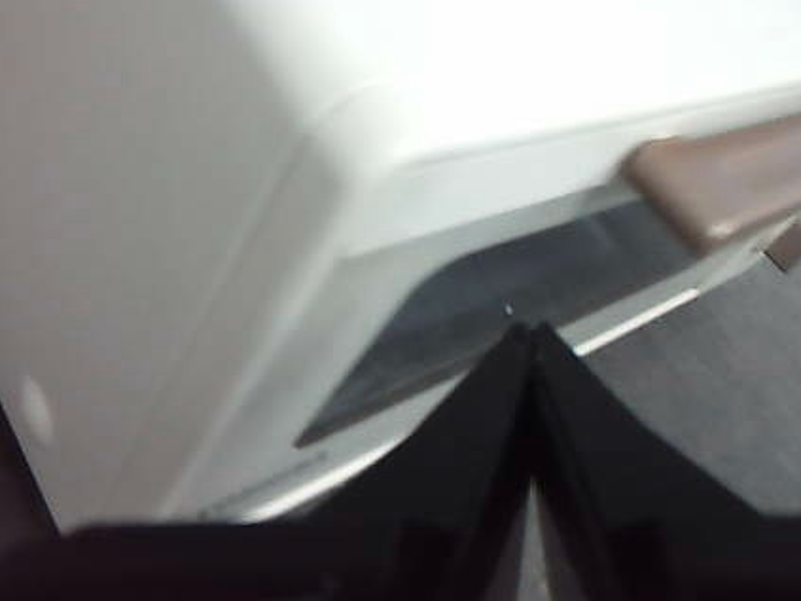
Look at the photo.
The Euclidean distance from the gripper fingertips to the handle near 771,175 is 11.3 centimeters.
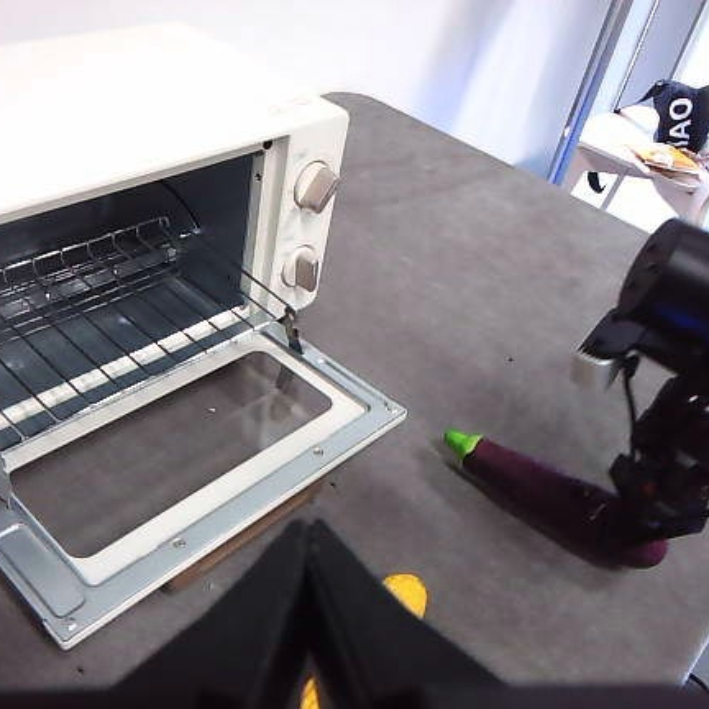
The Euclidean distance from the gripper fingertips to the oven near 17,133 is 42.0 centimeters.
